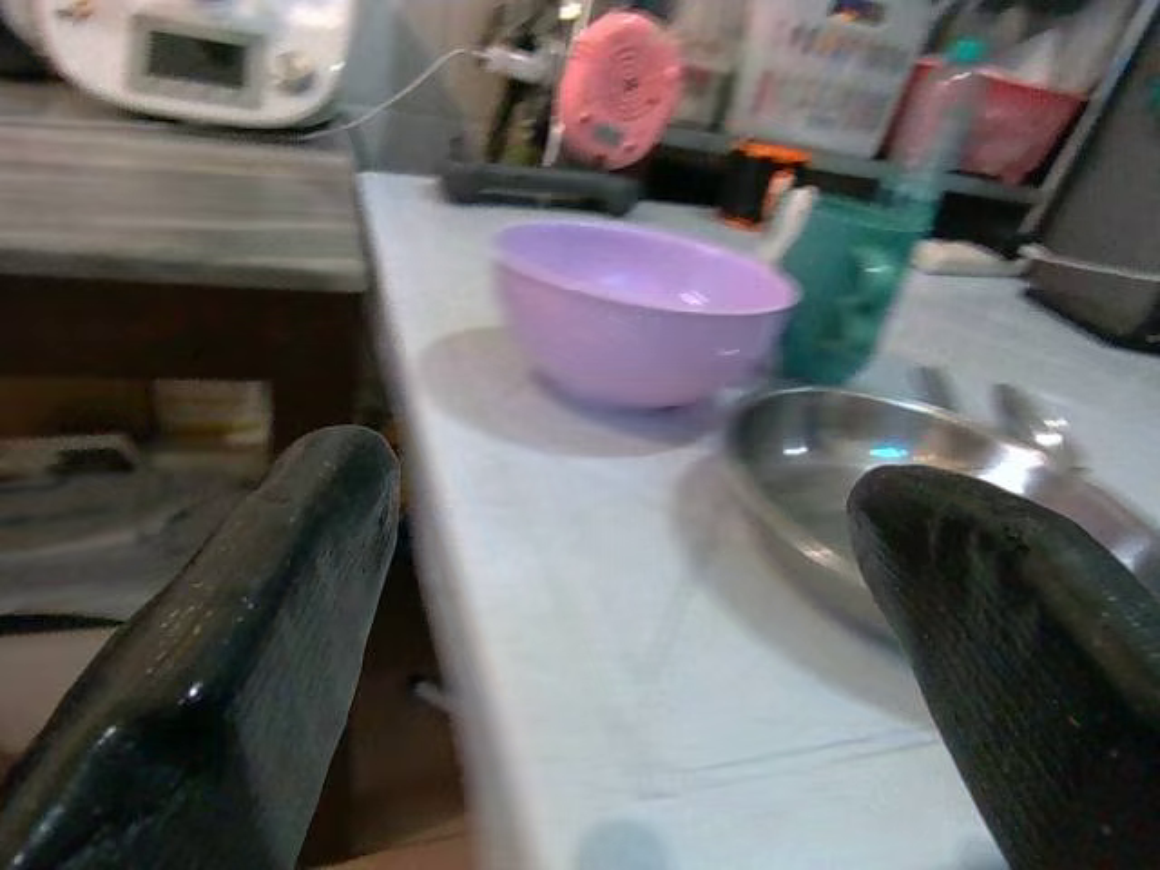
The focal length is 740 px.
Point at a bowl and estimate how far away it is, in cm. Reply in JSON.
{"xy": [629, 316], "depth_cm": 28.3}
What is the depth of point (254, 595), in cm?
6.2
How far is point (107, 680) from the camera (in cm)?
5.6
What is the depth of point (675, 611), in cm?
23.0
